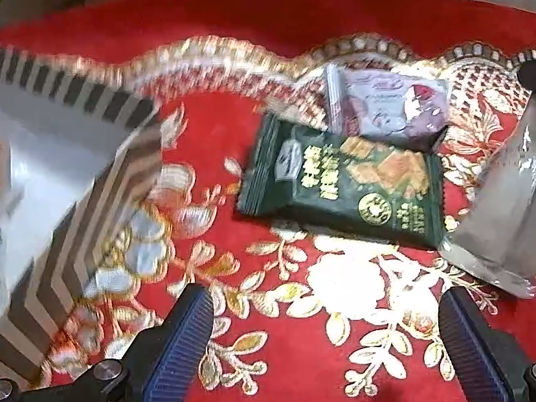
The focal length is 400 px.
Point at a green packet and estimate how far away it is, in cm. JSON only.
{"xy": [360, 186], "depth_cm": 17.3}
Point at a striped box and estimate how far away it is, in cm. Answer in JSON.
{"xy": [14, 347], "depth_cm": 8.0}
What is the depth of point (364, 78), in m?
0.222
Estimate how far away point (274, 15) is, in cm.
23.6
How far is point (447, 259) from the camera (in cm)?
17.4
